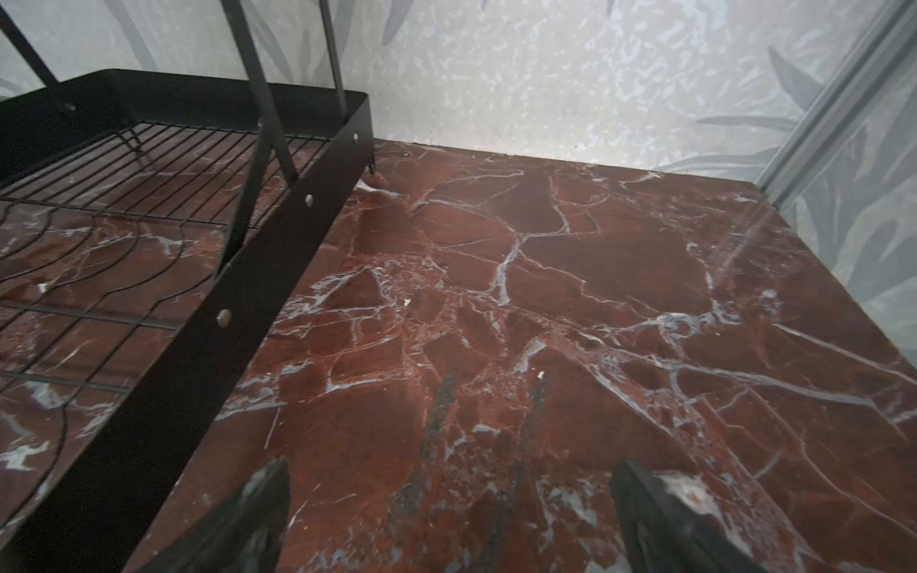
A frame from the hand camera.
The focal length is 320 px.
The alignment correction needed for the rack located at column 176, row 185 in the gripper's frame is 27.5 cm to the left and 3.0 cm up.
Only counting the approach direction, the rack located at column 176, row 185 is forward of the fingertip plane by 26.8 cm.
